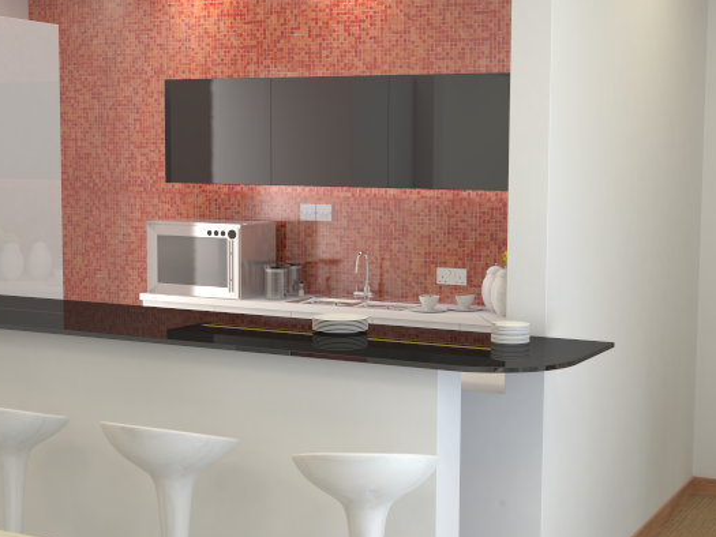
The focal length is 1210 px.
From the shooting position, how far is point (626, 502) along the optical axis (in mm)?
5528

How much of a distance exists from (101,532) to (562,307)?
1973 mm

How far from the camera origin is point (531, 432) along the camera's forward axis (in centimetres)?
450

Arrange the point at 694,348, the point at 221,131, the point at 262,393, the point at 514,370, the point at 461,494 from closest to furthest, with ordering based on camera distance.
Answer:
the point at 514,370 → the point at 262,393 → the point at 461,494 → the point at 694,348 → the point at 221,131

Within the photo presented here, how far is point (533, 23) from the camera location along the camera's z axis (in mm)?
4372

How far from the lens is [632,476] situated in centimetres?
559

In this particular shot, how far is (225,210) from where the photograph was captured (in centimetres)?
811

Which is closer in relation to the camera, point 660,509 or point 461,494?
point 461,494

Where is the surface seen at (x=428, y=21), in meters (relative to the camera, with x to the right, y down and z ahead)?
(0.43, -1.49, 7.28)

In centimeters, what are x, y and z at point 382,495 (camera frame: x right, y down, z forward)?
(7, 67, 359)

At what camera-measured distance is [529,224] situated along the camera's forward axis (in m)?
4.44

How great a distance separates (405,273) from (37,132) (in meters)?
2.42

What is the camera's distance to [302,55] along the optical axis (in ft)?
25.4

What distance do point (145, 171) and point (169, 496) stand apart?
4670 mm

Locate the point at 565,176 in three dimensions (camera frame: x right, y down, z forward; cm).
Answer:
(79, -35, 455)

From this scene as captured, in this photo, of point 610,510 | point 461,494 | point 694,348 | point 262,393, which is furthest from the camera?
point 694,348

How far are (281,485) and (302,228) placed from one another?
3.68 m

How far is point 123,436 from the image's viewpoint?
389cm

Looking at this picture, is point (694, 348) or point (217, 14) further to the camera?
point (217, 14)

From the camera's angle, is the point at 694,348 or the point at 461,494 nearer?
the point at 461,494

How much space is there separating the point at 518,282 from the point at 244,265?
3350 millimetres

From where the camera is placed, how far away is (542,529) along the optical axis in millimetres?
4514

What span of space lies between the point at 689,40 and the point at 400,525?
330 cm
